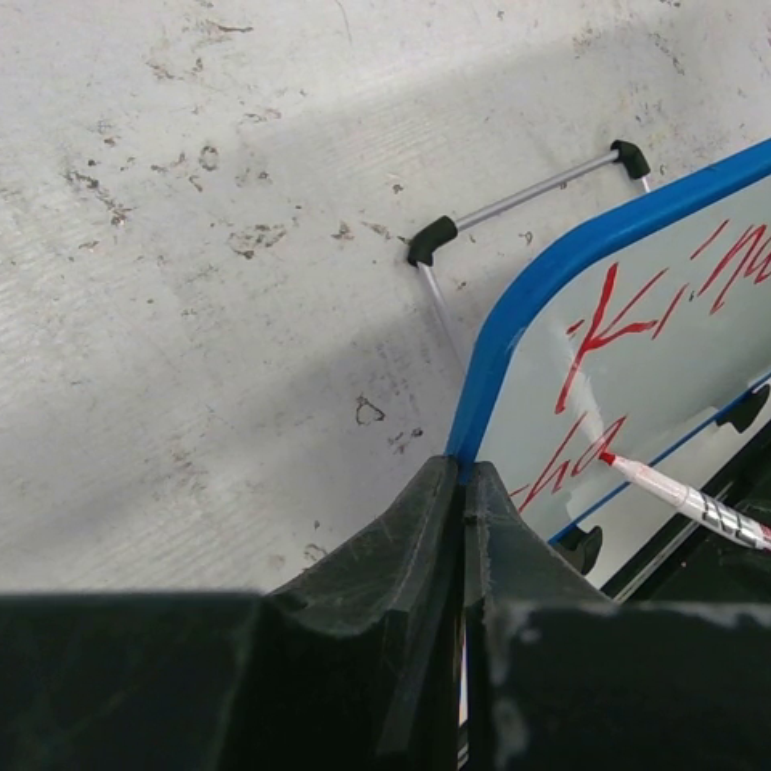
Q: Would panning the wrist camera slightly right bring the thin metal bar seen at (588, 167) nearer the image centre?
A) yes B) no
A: A
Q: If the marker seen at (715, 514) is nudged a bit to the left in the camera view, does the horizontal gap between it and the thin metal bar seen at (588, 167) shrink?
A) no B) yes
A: B
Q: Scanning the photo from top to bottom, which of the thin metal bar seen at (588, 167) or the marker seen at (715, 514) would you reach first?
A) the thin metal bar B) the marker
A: A
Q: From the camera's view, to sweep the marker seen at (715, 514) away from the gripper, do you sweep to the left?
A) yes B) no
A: B
